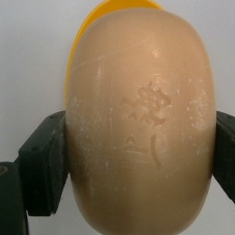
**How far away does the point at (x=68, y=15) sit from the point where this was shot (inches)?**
about 7.0 inches

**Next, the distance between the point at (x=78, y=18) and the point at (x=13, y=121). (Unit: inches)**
about 3.7 inches

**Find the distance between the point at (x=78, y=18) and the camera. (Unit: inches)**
about 7.0 inches

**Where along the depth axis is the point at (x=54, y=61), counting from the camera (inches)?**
about 6.9 inches

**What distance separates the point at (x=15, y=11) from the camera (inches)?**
about 6.9 inches

